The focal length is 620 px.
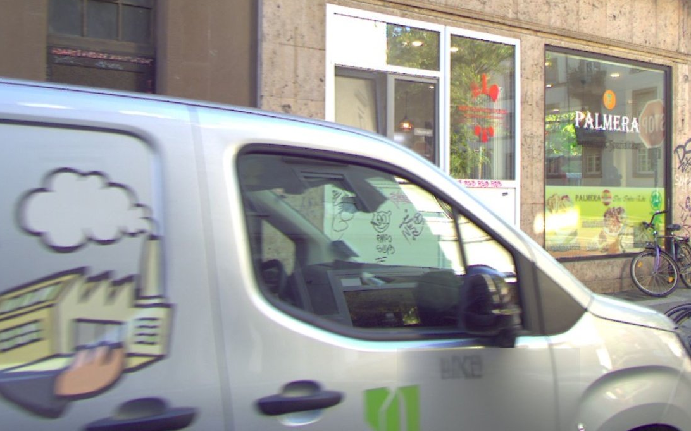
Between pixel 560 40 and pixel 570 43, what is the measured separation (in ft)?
0.54

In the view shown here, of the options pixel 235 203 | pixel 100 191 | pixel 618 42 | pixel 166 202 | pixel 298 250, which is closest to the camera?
pixel 100 191

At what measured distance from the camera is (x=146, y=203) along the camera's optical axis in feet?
4.87

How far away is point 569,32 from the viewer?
27.5 feet

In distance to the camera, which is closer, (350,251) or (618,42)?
(350,251)

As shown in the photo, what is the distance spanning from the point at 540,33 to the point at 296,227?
6111mm

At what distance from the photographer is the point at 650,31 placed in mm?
9391

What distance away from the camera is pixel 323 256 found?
3411 millimetres

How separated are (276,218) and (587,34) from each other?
22.6 feet

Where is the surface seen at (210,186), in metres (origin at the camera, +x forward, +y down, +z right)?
(1.41, -0.06, -0.31)

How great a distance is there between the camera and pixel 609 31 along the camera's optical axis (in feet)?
28.9

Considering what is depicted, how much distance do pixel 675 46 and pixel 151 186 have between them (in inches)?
401

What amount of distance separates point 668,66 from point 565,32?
2.39 metres

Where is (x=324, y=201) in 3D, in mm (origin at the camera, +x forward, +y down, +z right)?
(1673, -35, -58)

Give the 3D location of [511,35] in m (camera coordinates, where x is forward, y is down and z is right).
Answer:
(7.84, -2.20, 2.10)

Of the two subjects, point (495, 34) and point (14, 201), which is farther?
point (495, 34)

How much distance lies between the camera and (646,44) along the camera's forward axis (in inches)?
366

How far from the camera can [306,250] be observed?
132 inches

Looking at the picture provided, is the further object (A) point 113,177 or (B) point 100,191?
(A) point 113,177

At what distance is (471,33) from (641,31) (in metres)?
3.45

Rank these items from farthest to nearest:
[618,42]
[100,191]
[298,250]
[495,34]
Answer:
[618,42], [495,34], [298,250], [100,191]

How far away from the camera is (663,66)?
9599 mm

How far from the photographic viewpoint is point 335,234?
11.3 ft
